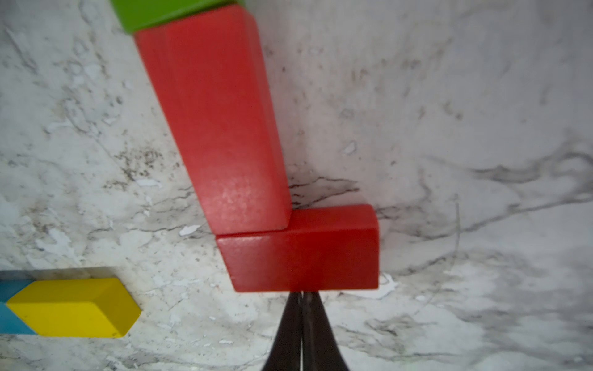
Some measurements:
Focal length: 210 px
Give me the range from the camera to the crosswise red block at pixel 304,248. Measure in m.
That's 0.074 m.
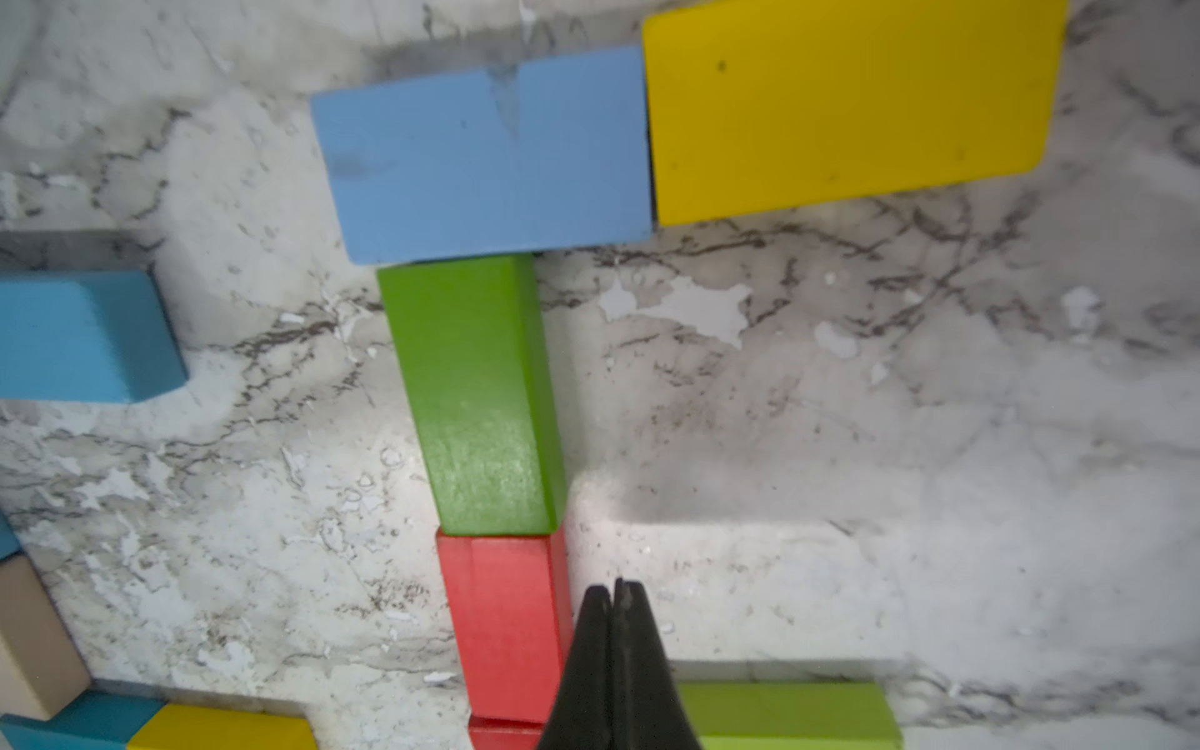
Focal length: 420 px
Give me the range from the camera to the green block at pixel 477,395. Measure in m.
That's 0.090 m.
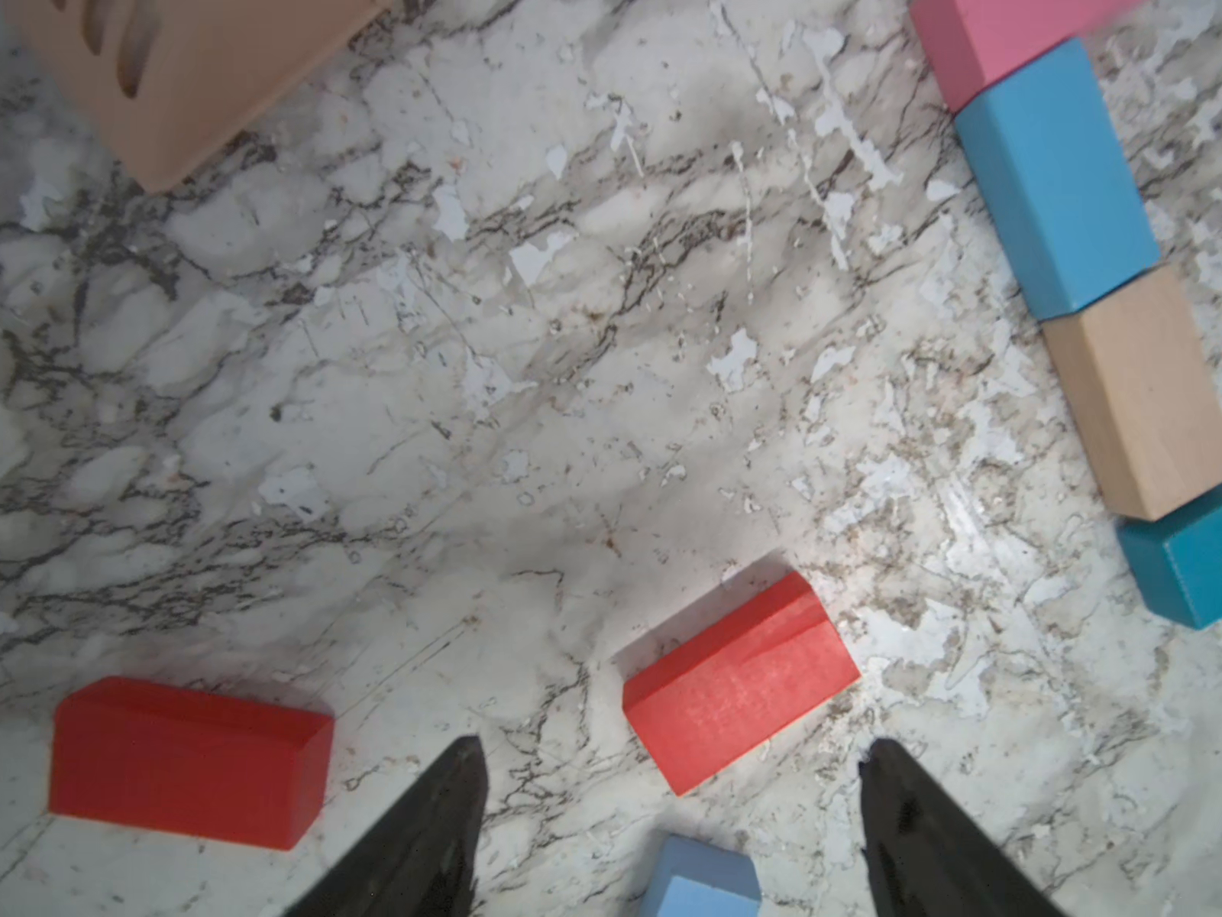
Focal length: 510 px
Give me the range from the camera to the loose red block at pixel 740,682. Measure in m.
That's 0.141 m.
